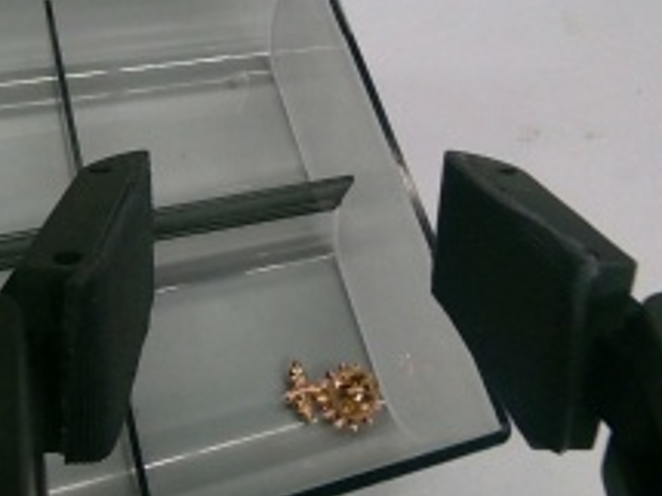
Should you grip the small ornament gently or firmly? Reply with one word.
Gently
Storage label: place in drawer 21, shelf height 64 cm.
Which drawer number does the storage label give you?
Drawer 21
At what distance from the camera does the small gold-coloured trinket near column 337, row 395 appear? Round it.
The depth is 6 inches.
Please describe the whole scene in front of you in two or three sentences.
A clear, see-through tray with dividers sits on a pale surface, and part of it runs out of view. A small, shiny gold-coloured ornament with a round, flower-like part lies in the nearest corner compartment. My two dark gripper fingers are open on either side of the view.
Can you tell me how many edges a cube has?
Twelve edges
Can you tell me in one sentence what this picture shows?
My two black gripper fingers are held over a clear divided tray that has a small gold-coloured, flower-like trinket in one compartment.
